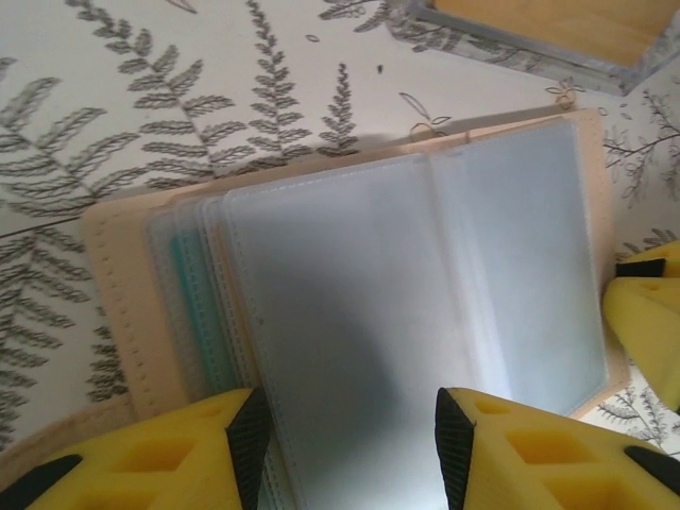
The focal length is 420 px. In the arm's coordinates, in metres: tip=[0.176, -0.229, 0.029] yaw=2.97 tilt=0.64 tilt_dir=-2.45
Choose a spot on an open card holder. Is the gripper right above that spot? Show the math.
Open card holder: at (360, 276)
Where the gripper would land: (329, 392)
Offset right in the image ≈ 0.008 m
Offset up in the image ≈ 0.029 m
Image right, in the arm's axes = (cos(yaw), sin(yaw)) = (cos(2.97), sin(2.97)) = (-0.985, 0.171)
Image up, in the arm's axes = (-sin(yaw), cos(yaw)) = (-0.171, -0.985)
Move = offset right × image right + offset up × image up = 0.008 × (-0.985, 0.171) + 0.029 × (-0.171, -0.985) = (-0.013, -0.027) m
New position = tip + move = (0.176, -0.229) + (-0.013, -0.027) = (0.163, -0.256) m
Length of the move = √((-0.013)² + (-0.027)²) = 0.030 m
Lined up (within 0.02 m)? 0.030 ≥ 0.02, so no
